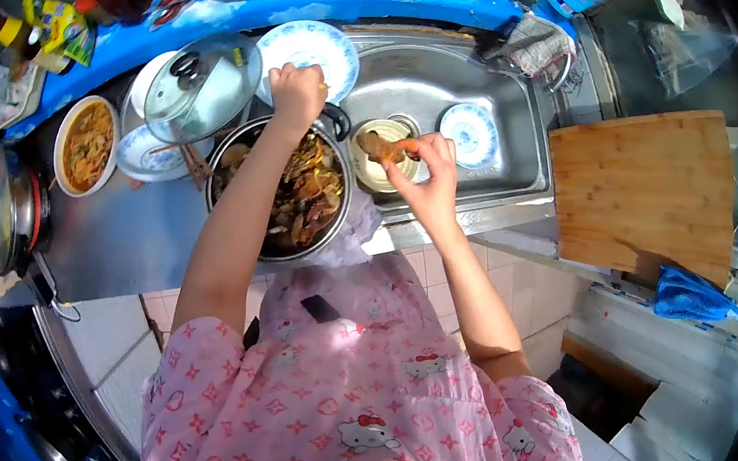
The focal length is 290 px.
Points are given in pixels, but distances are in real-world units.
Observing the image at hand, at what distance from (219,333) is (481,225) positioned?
59.2cm

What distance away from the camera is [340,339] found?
1.057 ft

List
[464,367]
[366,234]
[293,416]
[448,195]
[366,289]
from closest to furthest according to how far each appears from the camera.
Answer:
[293,416] < [464,367] < [448,195] < [366,289] < [366,234]

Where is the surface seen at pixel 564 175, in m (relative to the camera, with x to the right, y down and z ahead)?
(0.518, -0.148, 0.614)

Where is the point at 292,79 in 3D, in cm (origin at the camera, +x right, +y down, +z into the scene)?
(-9.7, -20.2, 32.9)

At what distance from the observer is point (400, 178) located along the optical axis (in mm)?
331

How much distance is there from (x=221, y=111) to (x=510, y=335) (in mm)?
559

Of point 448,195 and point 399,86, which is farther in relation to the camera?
point 399,86

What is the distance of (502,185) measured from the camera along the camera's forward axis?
0.768 meters

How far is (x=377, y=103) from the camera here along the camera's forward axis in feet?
2.438

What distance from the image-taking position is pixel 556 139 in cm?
62.2

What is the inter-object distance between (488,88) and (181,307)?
876mm

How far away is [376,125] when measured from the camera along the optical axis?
2.243ft

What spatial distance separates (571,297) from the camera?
5.936 ft

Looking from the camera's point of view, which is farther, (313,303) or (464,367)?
(313,303)

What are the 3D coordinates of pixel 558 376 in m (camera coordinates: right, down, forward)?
(1.658, 1.220, 1.797)

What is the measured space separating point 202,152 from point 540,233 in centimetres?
104.4

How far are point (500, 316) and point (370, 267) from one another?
294mm

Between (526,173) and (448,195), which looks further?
(526,173)

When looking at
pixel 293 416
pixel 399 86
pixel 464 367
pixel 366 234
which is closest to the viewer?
pixel 293 416

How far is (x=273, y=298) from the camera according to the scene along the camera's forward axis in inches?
20.80

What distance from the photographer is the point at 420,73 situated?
694mm

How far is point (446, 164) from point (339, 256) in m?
0.298
